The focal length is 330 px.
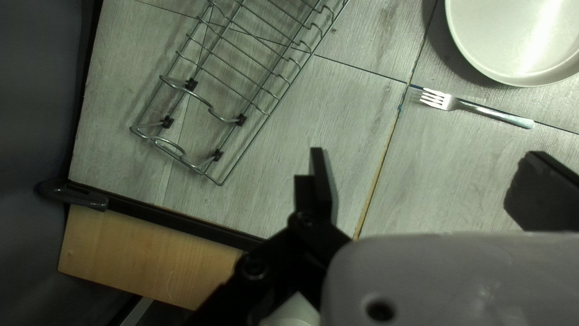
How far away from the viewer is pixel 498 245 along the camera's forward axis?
77 millimetres

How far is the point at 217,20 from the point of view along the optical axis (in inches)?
18.89

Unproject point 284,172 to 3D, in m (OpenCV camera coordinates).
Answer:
(-0.006, 0.014, 0.510)

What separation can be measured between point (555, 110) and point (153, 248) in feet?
2.168

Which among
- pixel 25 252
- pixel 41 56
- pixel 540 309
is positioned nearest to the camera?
pixel 540 309

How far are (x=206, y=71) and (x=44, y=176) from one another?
291mm

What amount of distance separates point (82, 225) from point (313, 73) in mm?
447

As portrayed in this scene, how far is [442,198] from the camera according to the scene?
19.98 inches

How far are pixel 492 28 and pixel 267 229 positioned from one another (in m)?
0.450

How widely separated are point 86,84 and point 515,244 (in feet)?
1.890

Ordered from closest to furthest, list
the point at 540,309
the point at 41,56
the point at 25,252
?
1. the point at 540,309
2. the point at 41,56
3. the point at 25,252

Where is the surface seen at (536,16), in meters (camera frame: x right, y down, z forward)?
(0.356, -0.211, 0.464)

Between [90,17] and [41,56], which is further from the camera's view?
[90,17]

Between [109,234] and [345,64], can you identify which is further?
[109,234]

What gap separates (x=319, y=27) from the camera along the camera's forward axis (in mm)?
477

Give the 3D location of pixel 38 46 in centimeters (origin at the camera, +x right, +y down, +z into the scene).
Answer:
(-33.3, -15.7, 43.2)

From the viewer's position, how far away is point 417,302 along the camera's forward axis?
0.215ft

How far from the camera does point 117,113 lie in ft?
1.656

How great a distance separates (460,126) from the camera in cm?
49.0

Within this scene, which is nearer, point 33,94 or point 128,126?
point 33,94

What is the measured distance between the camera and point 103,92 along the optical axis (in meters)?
0.501

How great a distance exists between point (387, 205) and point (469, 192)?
0.127 m

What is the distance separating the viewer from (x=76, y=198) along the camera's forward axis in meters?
0.482
